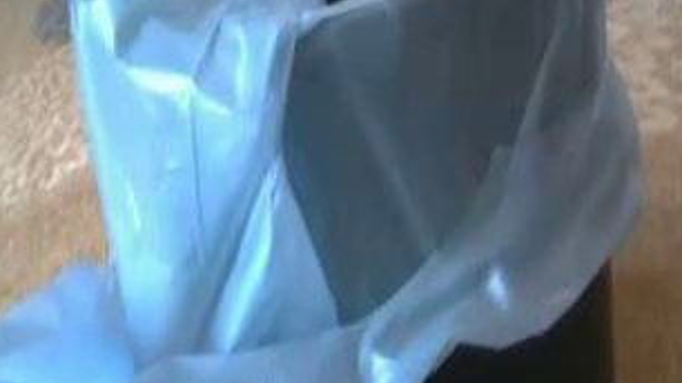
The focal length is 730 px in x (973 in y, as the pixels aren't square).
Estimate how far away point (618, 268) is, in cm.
50.3
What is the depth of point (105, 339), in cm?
27.5
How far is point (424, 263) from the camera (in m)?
0.237
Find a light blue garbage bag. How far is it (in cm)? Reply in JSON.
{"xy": [355, 188], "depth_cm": 22.9}
